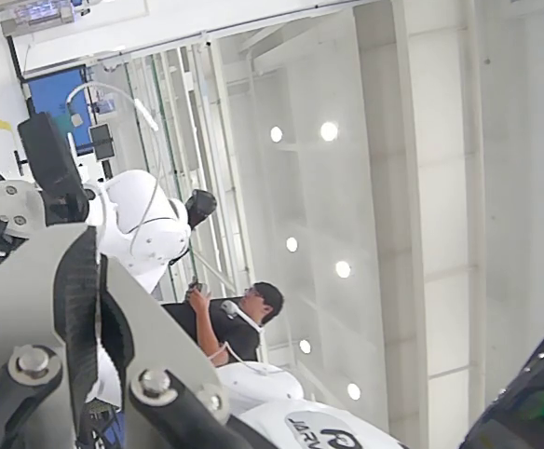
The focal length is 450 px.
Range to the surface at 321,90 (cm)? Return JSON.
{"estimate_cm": 502}

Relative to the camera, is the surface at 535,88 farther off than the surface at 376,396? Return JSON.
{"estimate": false}

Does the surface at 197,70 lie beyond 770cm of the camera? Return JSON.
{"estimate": false}

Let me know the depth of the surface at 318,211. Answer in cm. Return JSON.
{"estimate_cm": 543}

